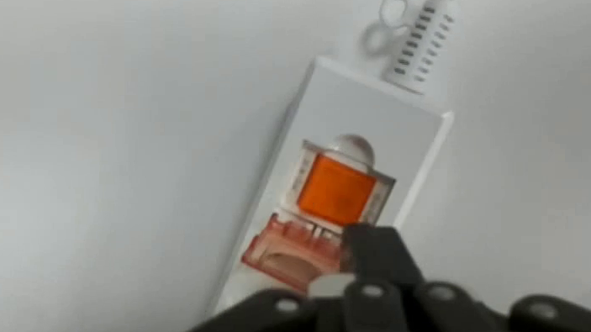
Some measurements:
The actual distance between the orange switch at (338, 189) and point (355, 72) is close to 0.042 m.
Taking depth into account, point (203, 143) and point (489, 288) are 0.125 m apart.
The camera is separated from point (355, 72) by 0.223 m.
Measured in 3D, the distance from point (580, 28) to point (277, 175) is 0.115 m.
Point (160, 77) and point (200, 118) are 0.023 m apart.
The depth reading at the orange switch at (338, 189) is 0.223 m.
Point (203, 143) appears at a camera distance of 0.249 m.
